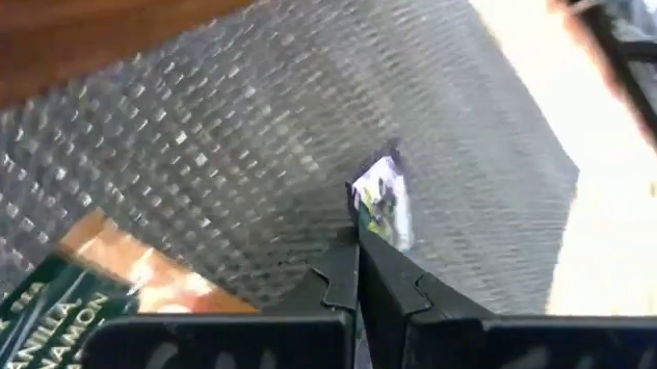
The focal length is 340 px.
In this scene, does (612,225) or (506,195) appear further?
(612,225)

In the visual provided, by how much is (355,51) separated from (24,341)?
0.171 meters

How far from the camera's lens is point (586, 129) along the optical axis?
0.333m

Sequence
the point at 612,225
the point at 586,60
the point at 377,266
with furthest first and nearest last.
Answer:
the point at 586,60, the point at 612,225, the point at 377,266

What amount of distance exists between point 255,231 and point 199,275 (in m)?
0.025

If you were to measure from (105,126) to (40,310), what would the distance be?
56 mm

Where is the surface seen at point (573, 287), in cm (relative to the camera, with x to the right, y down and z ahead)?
(17.9, 7.5, 24.2)

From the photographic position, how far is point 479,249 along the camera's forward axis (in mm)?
193

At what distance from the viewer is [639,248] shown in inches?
13.08

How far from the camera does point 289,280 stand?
0.127m

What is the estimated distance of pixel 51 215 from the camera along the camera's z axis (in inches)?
3.72

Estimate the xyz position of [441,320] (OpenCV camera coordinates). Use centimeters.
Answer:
(1.8, 2.2, 5.3)

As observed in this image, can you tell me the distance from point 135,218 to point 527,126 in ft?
0.907

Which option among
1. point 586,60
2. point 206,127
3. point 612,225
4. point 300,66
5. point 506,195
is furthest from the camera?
point 586,60

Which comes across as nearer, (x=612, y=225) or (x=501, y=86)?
(x=501, y=86)

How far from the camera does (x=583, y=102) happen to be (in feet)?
1.143

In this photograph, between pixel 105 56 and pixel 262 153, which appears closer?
pixel 105 56

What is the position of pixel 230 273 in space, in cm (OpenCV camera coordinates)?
(-3.4, 3.1, 11.6)

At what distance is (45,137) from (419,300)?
112 mm

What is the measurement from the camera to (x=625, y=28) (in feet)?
1.380

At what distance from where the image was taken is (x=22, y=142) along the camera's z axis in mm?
95

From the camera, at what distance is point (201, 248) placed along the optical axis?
0.113m

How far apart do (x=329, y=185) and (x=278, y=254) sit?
0.038 m
